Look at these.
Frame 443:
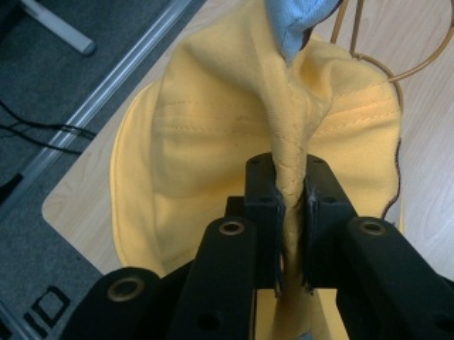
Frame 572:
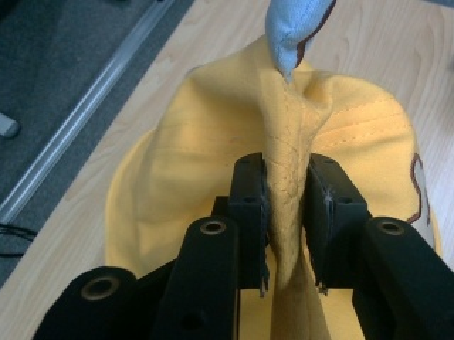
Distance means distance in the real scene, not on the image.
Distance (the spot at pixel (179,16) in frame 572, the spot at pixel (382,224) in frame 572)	139.6 cm.
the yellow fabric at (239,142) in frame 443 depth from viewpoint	15.0 cm.
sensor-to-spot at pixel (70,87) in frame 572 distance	127.5 cm.
